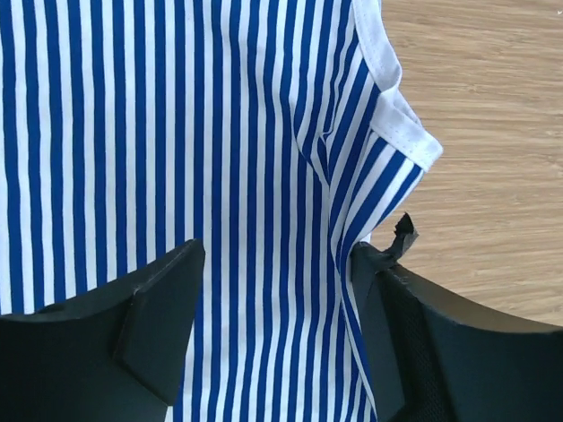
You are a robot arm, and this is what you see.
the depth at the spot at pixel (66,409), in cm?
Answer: 6.3 cm
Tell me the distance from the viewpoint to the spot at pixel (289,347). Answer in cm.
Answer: 20.7 cm
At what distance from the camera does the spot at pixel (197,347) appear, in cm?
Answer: 19.4 cm
